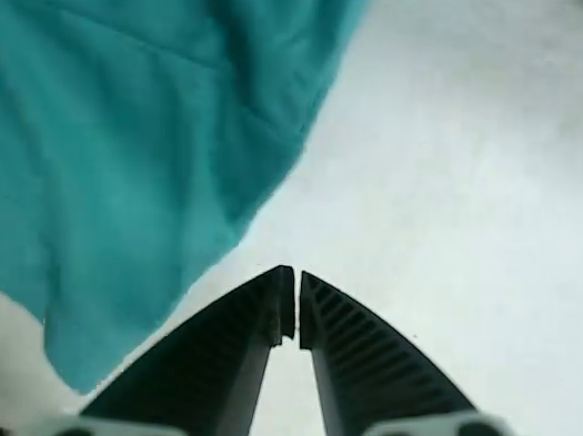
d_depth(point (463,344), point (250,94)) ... 3.1 cm
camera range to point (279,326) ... 12.1 cm
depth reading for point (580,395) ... 17.3 cm
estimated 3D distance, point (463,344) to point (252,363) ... 9.1 cm
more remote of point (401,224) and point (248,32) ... point (401,224)
